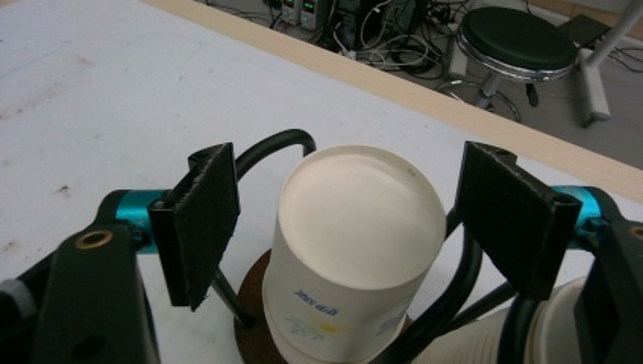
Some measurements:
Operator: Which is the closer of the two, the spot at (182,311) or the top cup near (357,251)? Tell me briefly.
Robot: the top cup near (357,251)
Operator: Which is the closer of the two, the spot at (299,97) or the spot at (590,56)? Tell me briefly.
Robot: the spot at (299,97)
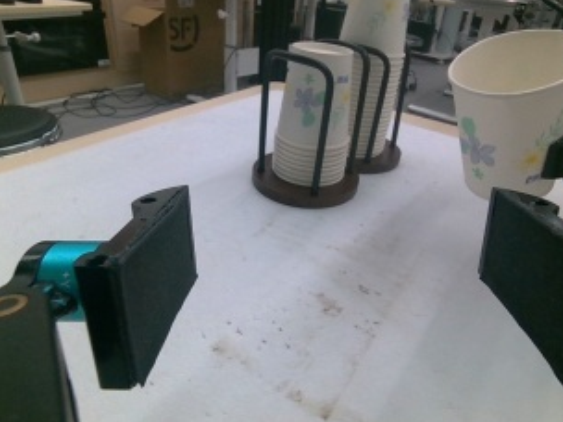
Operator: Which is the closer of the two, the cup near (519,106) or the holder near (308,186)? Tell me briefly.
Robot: the cup
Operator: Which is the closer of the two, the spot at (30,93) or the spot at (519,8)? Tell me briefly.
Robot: the spot at (519,8)
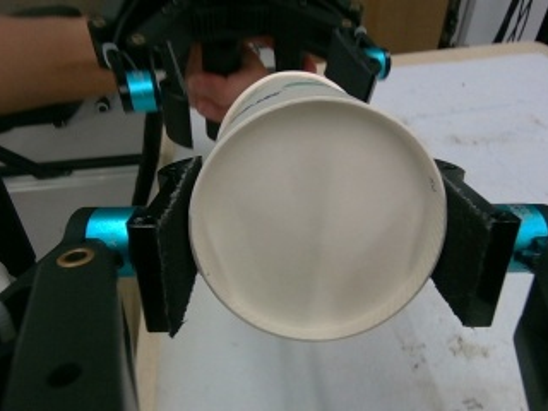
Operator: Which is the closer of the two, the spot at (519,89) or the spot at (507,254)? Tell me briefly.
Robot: the spot at (507,254)
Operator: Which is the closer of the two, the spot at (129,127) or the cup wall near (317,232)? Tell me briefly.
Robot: the cup wall near (317,232)
